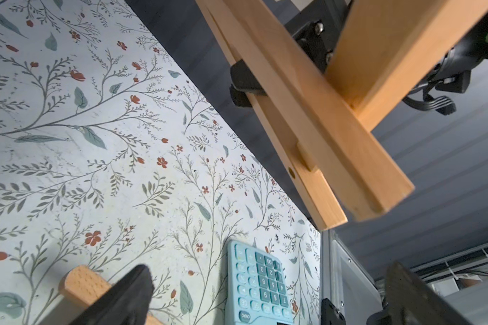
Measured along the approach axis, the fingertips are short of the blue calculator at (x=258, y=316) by 115 millimetres.
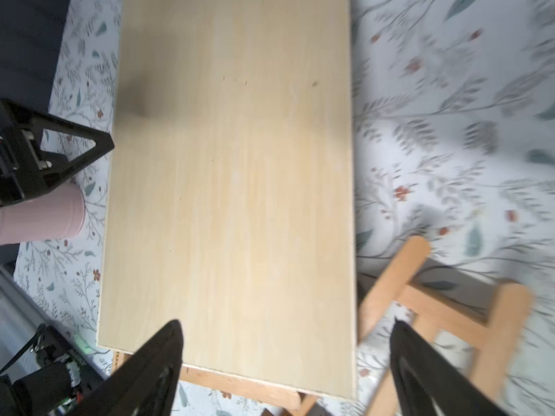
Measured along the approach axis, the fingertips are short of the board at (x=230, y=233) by 140 millimetres.
